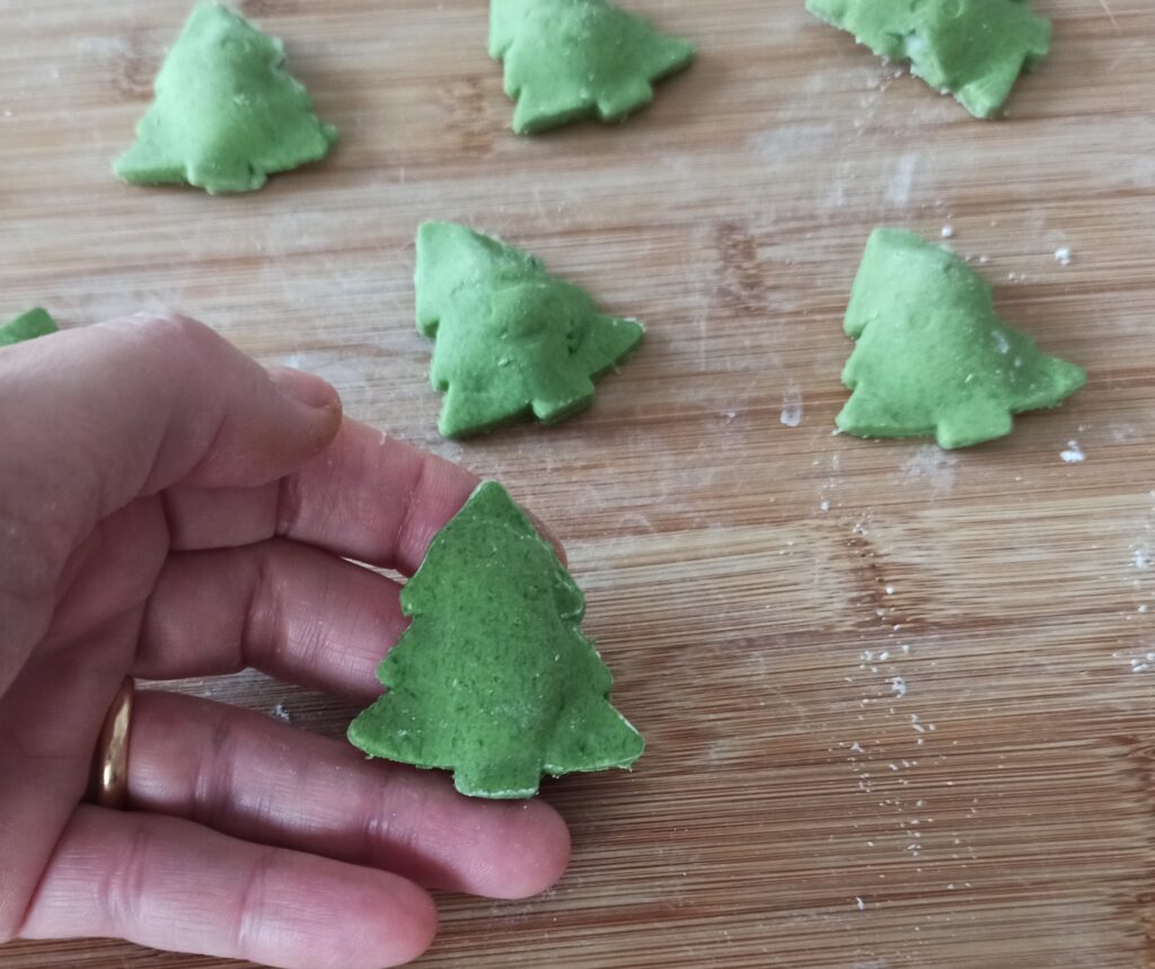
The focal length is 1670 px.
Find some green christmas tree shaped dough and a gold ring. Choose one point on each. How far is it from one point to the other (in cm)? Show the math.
Green christmas tree shaped dough: pixel (494, 664), depth ~ 25.5 cm
Gold ring: pixel (113, 752), depth ~ 25.8 cm
Difference across the image ~ 6.1 cm
Depth difference = 25.8 - 25.5 = 0.3 cm
Straight-line distance = sqrt(difference across the image**2 + depth difference**2) = sqrt(6.1**2 + 0.3**2) = 6.1 cm
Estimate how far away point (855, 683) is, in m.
0.28
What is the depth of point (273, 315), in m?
0.31
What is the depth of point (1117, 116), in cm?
32.3
